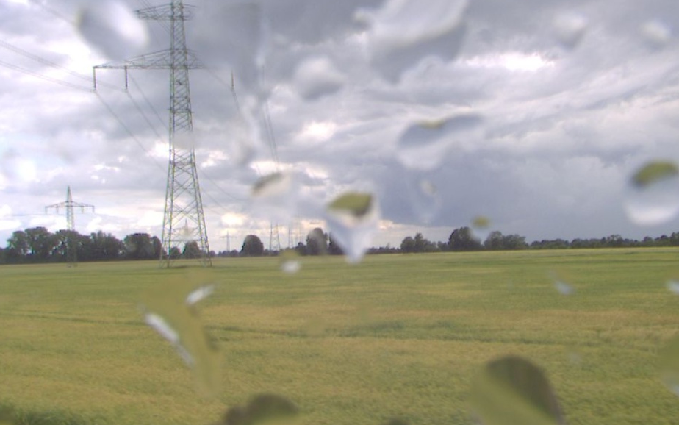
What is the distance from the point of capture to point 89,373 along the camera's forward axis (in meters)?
14.3

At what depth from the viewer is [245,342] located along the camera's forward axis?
20.3m

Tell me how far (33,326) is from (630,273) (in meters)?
50.4

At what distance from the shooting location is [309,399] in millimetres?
11328

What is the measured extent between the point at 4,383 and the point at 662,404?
35.7 ft

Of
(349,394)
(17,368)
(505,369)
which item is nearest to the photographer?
(349,394)

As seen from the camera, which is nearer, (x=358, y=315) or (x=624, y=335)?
(x=624, y=335)

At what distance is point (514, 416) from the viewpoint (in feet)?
31.8

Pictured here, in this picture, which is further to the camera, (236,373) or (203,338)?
(203,338)

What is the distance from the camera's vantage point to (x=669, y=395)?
10681 mm

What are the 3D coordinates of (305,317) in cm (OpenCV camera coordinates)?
(-136, 406, 2888)

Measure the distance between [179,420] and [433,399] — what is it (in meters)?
3.93

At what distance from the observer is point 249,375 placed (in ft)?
45.4

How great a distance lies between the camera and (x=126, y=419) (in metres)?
8.91

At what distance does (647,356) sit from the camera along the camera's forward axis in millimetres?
15133

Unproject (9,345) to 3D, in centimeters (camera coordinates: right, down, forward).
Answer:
(-893, 346, 1957)

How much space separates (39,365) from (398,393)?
8.50 metres

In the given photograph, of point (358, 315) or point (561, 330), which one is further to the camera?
point (358, 315)

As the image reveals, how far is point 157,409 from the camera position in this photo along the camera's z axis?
34.4ft

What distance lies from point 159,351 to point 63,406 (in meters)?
7.63

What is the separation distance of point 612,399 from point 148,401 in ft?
23.1

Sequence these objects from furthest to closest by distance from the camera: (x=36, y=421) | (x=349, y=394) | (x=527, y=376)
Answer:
(x=527, y=376) > (x=349, y=394) > (x=36, y=421)

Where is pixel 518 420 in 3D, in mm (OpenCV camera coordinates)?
(2354, 2622, 9215)
